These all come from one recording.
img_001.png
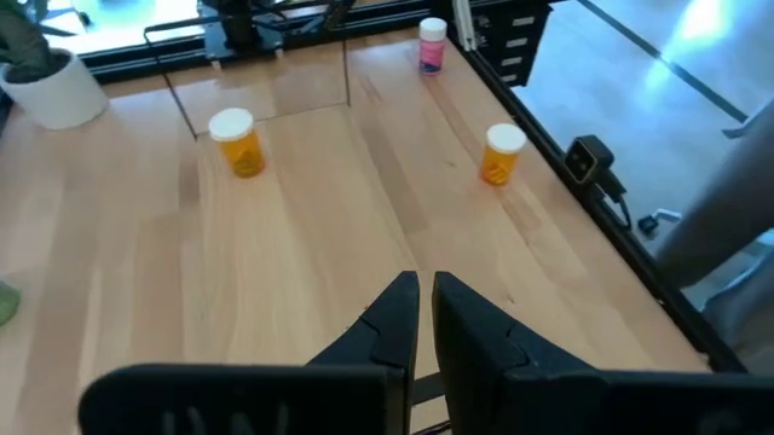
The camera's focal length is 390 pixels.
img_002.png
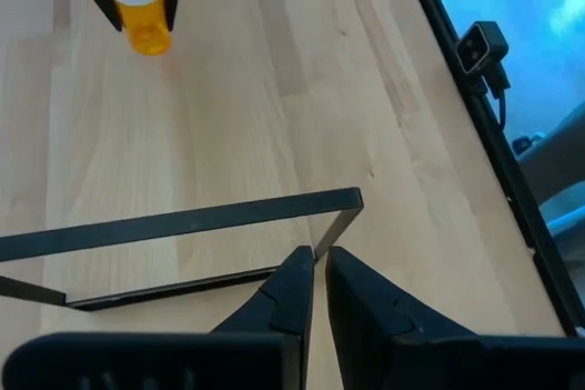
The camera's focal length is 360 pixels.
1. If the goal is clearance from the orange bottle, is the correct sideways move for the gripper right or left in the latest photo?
right
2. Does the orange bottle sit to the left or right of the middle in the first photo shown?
right
